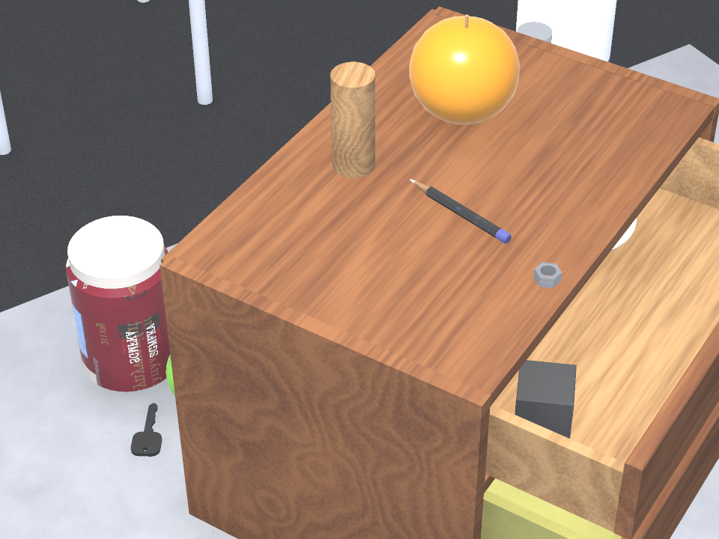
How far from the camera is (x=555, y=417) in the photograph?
106.4 cm

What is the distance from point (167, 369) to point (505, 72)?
0.39 meters

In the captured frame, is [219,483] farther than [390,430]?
Yes

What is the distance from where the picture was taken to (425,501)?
3.559 ft

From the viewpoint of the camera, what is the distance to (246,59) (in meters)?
3.06

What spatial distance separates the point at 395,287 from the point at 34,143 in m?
1.91

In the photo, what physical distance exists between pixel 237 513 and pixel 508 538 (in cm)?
23.9

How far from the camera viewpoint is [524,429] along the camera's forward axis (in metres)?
1.01

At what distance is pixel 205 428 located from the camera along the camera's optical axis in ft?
3.88

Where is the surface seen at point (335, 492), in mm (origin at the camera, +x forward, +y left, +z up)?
(1138, 17, -159)

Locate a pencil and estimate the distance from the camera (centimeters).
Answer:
[464,212], 112.4 centimeters

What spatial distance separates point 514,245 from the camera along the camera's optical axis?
110.7 cm

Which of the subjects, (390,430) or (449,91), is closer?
(390,430)

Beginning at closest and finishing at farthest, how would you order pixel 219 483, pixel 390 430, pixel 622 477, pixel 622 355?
pixel 622 477 < pixel 390 430 < pixel 622 355 < pixel 219 483

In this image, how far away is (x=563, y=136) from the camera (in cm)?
120.0

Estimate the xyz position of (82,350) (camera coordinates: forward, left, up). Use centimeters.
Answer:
(135.6, 23.5, -6.9)

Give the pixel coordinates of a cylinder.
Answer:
[353, 119]

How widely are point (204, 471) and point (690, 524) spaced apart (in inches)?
15.08

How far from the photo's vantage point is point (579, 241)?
3.644 ft
